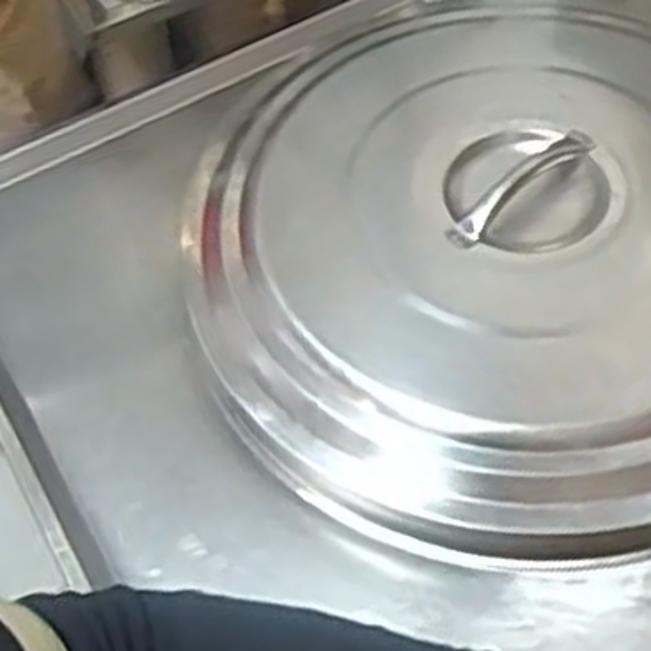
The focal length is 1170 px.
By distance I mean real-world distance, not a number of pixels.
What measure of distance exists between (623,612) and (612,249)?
0.218 metres

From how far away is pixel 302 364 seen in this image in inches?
29.15

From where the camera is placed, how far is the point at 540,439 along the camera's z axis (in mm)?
684

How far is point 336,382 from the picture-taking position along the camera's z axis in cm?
72.7

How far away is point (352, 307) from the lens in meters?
0.753

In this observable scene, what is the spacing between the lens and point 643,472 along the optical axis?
67.1cm

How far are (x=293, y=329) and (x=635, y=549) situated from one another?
242 millimetres

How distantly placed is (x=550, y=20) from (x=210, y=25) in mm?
593

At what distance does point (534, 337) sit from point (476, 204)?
0.103 m

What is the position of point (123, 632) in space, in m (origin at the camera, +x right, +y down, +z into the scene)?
(-0.060, 0.090, 0.372)

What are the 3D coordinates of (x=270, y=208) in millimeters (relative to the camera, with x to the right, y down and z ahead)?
(-37, -81, 804)

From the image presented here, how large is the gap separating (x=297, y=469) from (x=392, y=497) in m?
0.061

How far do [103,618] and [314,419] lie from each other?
0.345 meters

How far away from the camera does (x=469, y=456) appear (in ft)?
2.257

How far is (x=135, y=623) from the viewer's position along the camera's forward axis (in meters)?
0.376

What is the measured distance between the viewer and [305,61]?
92.9 cm

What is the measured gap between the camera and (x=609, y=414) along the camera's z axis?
684 millimetres

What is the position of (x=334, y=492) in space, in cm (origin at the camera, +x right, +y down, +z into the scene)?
(0.6, 9.6, 71.5)
